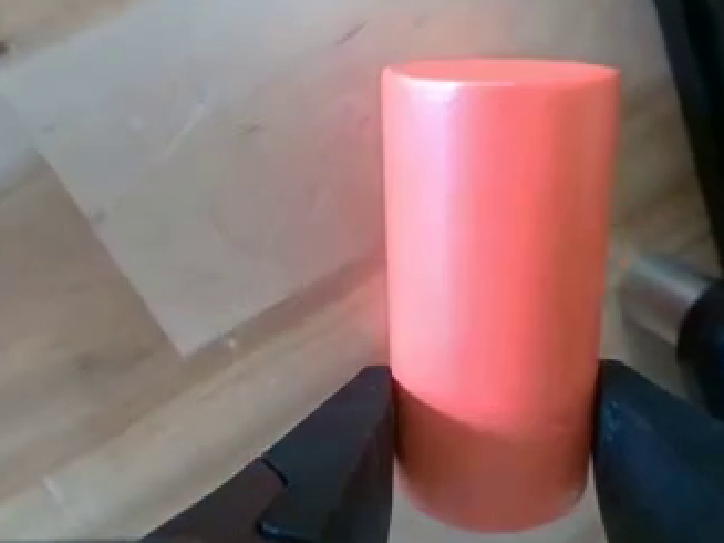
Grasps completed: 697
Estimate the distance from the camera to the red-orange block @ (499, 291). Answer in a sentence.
The red-orange block @ (499, 291) appears at a camera distance of 3in.
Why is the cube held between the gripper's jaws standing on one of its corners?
The object held between the jaws is a cylinder, not a cube.
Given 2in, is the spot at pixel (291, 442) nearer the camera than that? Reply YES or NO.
NO
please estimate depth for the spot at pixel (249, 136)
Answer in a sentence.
Measured from the camera, the spot at pixel (249, 136) is 4in away.
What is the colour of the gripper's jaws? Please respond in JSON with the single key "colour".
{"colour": "black"}
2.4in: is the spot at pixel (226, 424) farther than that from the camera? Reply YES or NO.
YES
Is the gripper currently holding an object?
Yes, the gripper is holding an object between its jaws.
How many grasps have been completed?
697 grasps
